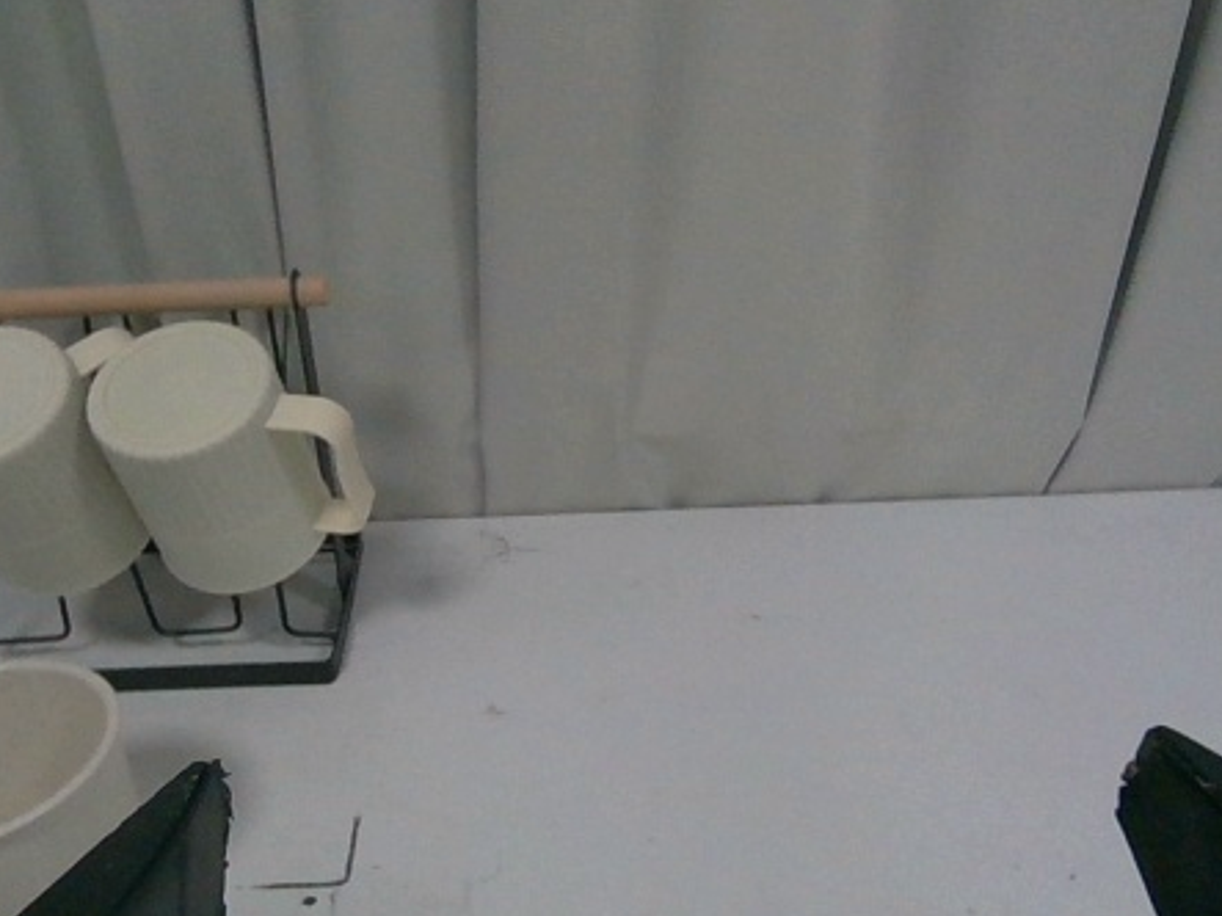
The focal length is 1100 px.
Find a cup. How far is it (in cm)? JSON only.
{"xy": [205, 440], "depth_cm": 41.7}
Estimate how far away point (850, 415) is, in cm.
61.5
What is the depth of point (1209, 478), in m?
0.656
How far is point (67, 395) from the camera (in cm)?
42.8
